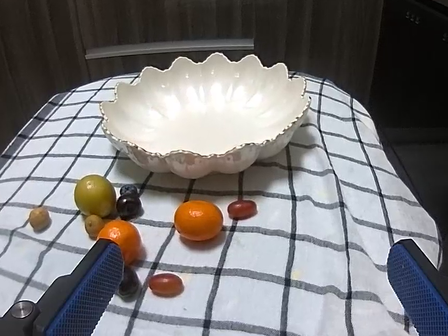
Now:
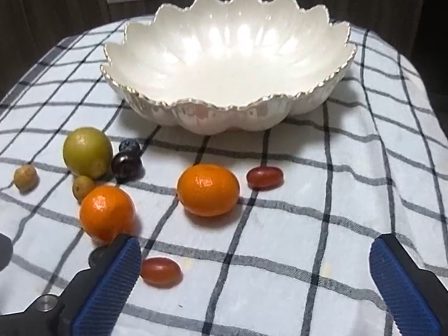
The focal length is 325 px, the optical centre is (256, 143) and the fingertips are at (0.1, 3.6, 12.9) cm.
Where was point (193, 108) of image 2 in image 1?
[183, 157]
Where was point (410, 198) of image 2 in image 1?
[361, 216]
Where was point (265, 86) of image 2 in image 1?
[237, 136]
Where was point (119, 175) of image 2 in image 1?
[123, 213]
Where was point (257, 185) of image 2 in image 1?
[236, 215]
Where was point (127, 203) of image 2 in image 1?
[135, 234]
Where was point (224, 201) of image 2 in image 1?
[212, 227]
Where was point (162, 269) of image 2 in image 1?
[167, 281]
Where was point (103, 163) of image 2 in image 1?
[109, 204]
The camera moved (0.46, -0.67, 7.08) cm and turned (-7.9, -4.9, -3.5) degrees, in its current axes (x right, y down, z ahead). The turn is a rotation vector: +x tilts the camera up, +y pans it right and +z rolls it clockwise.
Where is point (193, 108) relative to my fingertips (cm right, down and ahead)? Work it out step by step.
In image 1: (183, 157)
Lens distortion: small
Without the rotation = (183, 157) rotated by (7.9, 4.9, 3.5) degrees = (212, 109)
Shift in x = 212 - 193 = 19 px
Pixels from centre = 212 - 256 = -44 px
Depth = (focal length · move right - pixels from centre · move ahead) / shift = (325 · 0.46 - (-44) · 7.08) / 19 = (149.5 - (-311.52)) / 19 = 461.02 / 19 = 24.3 cm
Right of the camera = (x - centre x) · depth / focal length = (193 - 256) · 24.3 / 325 = -4.7 cm
Down from the camera = (y - centre y) · depth / focal length = (108 - 143) · 24.3 / 325 = -2.6 cm
Offset = (right, down, depth) - fingertips = (-4.7, -2.6, 24.3) - (0.1, 3.6, 12.9) = (-4.8, -6.2, 11.4) cm
Would closing now pinch that exact spot? no
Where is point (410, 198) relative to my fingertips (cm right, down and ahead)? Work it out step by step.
In image 1: (361, 216)
Lens distortion: too large to triangulate
Estimated depth ≈ 24.3 cm
Right of the camera ≈ 12.7 cm
Down from the camera ≈ 4.5 cm
Offset = (right, down, depth) - fingertips = (12.7, 4.5, 24.3) - (0.1, 3.6, 12.9) = (12.6, 0.9, 11.4) cm
Would closing now pinch that exact spot? no
